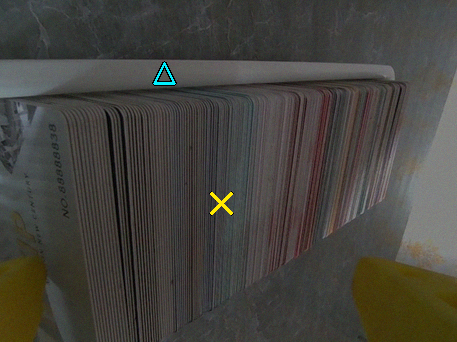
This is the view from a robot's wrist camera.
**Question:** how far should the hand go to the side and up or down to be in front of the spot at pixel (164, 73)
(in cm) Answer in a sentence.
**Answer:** Lining the jaws up with the spot at pixel (164, 73) requires a translation of 1.1 centimeters to the left and 5.2 centimeters up.

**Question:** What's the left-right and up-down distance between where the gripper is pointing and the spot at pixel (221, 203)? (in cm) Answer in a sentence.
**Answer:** Aligning the claw with the spot at pixel (221, 203) in the gripper's own frame takes 0.7 centimeters to the right and 0.9 centimeters up.

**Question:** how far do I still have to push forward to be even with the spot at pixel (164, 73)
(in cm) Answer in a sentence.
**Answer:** Moving straight along its axis, the tool tip reaches the level of the spot at pixel (164, 73) after 2.9 centimeters.

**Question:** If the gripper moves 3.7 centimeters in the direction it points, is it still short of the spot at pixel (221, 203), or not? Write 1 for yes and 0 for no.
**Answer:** 0

